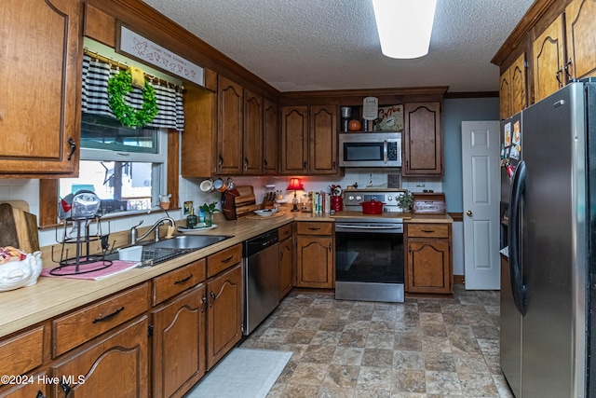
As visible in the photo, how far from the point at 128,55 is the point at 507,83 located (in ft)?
9.21

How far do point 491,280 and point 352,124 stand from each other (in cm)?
238

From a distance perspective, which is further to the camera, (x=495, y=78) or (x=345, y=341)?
(x=495, y=78)

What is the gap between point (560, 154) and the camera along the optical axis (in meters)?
1.39

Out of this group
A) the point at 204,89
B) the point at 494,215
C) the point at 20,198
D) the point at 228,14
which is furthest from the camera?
the point at 494,215

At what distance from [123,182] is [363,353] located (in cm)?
210

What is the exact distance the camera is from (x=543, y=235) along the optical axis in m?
1.52

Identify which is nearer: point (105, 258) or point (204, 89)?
point (105, 258)

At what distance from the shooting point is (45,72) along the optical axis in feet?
5.13

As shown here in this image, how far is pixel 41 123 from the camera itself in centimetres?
155

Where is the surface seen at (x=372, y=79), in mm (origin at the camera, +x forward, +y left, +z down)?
(3828, -759, -1222)

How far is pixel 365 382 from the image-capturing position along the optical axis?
91.6 inches

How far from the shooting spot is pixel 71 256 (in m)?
2.01

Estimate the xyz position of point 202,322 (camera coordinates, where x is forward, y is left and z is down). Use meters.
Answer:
(2.22, 0.57, 0.74)

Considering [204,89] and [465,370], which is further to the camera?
[204,89]

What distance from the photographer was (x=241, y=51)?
118 inches

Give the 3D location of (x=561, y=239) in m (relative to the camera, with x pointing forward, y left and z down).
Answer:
(1.38, -0.97, 0.15)

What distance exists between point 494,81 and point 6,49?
4.11 m

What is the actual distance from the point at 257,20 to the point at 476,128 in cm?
299

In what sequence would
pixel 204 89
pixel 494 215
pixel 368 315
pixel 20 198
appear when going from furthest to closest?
pixel 494 215
pixel 368 315
pixel 204 89
pixel 20 198

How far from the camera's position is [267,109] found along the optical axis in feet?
13.7

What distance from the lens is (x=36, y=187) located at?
187cm

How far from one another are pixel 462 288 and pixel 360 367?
92.5 inches
